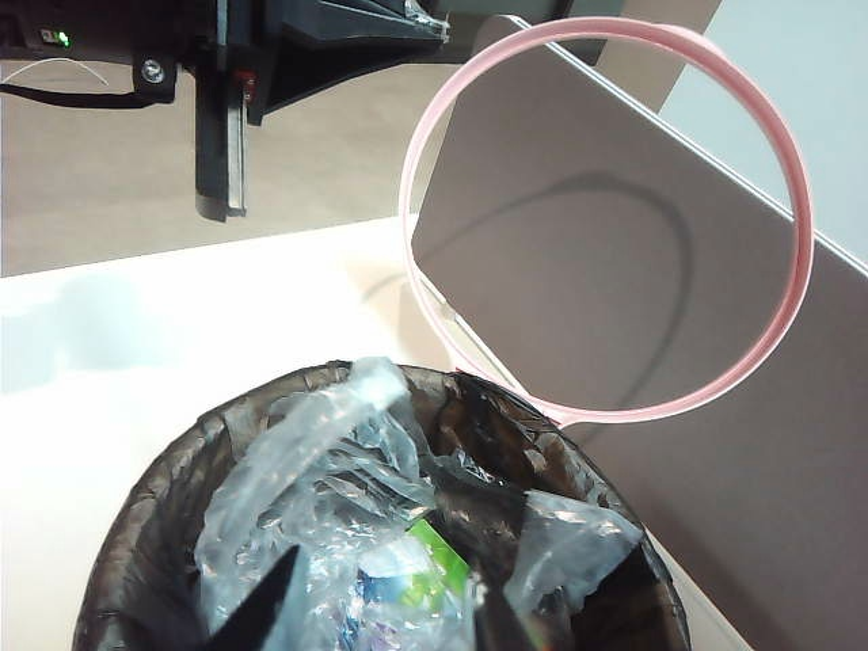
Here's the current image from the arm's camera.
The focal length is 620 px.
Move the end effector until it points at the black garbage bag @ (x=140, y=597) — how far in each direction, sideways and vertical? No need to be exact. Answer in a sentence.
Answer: Go 4 in left and 5 in down.
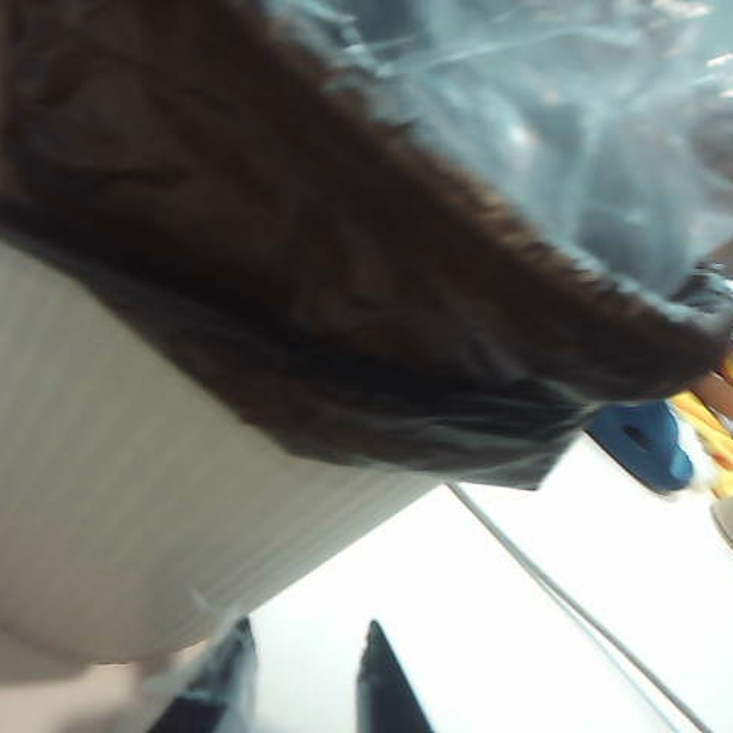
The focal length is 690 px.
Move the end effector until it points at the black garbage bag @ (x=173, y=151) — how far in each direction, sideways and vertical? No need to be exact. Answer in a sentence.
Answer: Go 1 in left and 2 in up.
